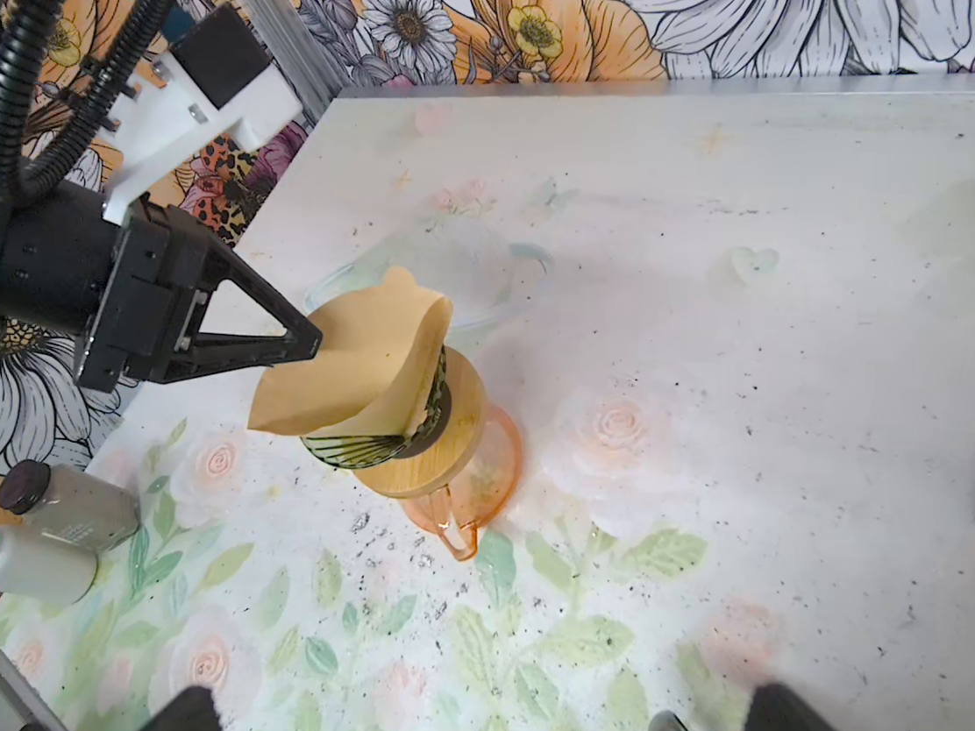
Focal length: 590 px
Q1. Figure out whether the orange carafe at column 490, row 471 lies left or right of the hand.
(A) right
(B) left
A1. (A) right

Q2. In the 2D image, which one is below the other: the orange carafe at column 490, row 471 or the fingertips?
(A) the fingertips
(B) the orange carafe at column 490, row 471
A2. (A) the fingertips

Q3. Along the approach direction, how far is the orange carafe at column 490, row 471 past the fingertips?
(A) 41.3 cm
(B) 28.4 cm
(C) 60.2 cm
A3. (B) 28.4 cm

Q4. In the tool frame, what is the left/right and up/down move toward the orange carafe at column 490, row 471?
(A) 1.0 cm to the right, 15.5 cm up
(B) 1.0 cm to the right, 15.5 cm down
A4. (B) 1.0 cm to the right, 15.5 cm down

